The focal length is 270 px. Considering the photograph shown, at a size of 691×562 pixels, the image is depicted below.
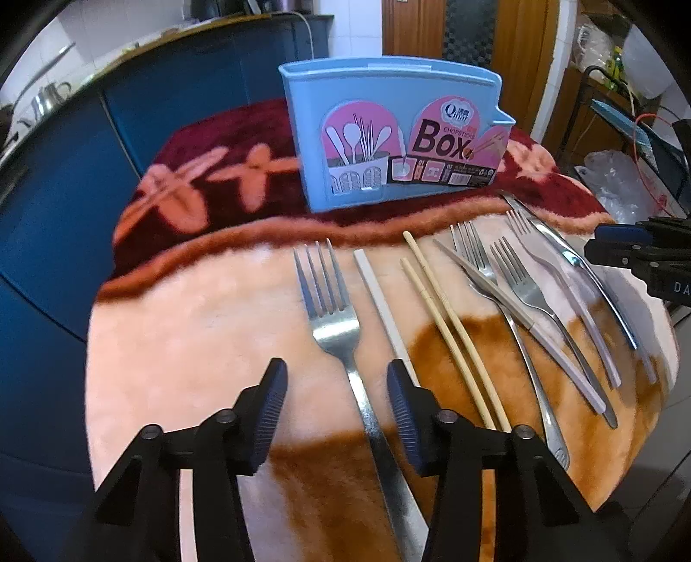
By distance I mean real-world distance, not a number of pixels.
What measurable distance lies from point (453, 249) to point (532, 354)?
8.8 cm

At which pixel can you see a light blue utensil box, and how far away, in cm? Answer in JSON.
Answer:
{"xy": [397, 138], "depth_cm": 15.2}

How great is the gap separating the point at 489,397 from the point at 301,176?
0.205 meters

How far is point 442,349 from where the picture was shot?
13.6 cm

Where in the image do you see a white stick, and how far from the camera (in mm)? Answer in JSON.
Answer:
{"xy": [380, 303], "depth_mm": 147}

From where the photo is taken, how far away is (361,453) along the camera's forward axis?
0.112 meters

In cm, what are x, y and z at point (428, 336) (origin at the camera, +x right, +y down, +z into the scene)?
(4.8, 2.2, 14.0)

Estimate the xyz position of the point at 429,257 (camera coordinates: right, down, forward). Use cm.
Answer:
(5.8, -2.5, 16.6)

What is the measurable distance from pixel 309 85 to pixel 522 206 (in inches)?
7.96

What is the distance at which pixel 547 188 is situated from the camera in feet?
0.682

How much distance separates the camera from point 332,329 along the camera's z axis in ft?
0.470

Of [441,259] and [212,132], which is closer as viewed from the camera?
[441,259]

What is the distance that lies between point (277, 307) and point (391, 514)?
0.128 metres

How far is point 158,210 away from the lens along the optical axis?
0.210 m

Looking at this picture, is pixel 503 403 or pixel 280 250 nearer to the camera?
pixel 503 403

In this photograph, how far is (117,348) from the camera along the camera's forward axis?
140mm

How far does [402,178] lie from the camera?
0.182 metres

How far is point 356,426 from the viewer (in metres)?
0.119

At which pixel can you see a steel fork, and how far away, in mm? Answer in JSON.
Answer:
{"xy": [328, 311], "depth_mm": 148}

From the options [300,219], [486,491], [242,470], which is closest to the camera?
[242,470]
